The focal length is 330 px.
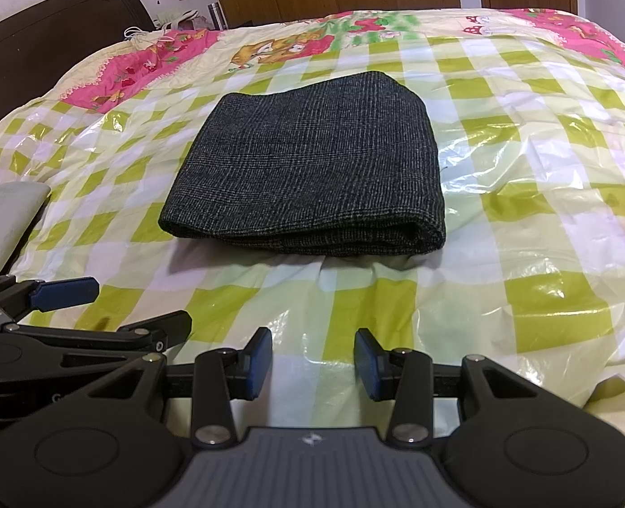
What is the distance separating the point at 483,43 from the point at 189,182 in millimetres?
537

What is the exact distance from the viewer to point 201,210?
247 millimetres

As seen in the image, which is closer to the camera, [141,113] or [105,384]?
[105,384]

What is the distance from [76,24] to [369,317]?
1.566 metres

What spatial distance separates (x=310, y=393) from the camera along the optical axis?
0.159 metres

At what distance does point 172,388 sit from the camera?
8.4 cm

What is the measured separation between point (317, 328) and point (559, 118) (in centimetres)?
33.5

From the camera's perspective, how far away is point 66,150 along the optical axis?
54.6cm

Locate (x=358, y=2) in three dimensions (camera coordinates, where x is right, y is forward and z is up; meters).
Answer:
(0.311, 1.784, 1.693)

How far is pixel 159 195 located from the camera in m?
0.350

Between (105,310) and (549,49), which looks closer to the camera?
(105,310)

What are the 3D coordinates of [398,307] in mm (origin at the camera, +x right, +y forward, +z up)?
(48, 182, -30)

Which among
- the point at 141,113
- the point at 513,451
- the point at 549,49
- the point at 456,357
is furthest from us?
the point at 141,113

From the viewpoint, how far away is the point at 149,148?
1.480 ft

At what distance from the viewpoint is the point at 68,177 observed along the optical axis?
1.650ft

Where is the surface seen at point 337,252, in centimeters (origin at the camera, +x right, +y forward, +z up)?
(1.7, 22.7, 0.1)

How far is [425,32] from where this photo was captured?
57.2cm

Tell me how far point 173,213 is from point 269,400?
158mm

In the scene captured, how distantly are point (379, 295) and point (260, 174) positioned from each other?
0.483 feet

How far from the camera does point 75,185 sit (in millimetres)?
464

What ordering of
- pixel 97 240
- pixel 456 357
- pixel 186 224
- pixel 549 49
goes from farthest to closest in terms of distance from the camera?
1. pixel 549 49
2. pixel 97 240
3. pixel 186 224
4. pixel 456 357

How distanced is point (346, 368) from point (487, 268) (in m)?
0.105

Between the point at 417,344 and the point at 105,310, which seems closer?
the point at 417,344
